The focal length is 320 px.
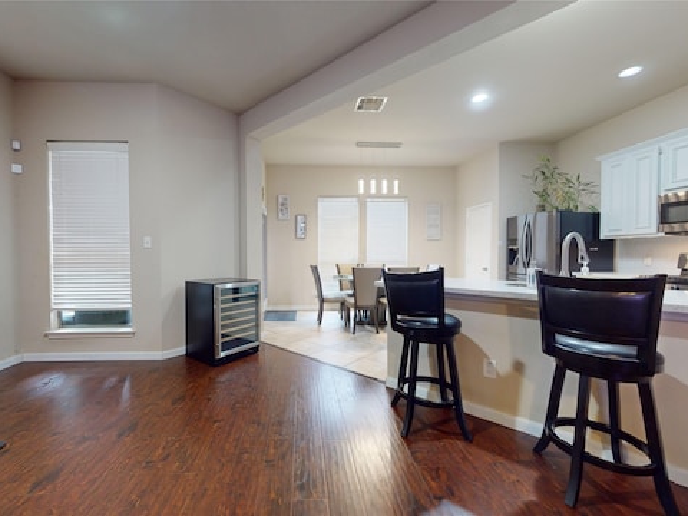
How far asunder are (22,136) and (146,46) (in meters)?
1.74

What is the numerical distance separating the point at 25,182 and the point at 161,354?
226 cm

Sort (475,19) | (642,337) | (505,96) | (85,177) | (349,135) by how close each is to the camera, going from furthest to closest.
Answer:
(349,135) → (505,96) → (85,177) → (475,19) → (642,337)

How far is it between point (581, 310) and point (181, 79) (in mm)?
3763

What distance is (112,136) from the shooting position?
3068 mm

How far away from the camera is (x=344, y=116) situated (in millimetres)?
4108

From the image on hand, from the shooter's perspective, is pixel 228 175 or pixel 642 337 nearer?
pixel 642 337

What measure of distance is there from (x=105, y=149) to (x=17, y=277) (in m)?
1.59

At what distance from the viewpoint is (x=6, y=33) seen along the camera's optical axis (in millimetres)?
2260

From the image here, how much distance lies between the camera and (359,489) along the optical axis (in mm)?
1545

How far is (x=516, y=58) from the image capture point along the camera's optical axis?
299cm

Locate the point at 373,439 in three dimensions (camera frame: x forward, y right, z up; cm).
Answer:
(197, 16, -112)

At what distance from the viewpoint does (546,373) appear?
2064mm

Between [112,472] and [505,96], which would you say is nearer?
[112,472]

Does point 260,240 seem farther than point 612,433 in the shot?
Yes

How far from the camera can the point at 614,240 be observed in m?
4.46

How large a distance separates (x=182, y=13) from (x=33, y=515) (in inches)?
121

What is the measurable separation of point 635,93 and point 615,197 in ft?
3.67

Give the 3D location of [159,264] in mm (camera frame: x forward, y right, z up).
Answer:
(3197, -2002, -71)

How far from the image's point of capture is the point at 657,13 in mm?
2523

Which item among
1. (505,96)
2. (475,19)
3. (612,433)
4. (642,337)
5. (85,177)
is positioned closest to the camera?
(642,337)

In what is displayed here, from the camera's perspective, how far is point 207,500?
4.60 ft

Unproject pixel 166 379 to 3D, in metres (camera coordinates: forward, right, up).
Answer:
(2.73, -1.64, -1.11)
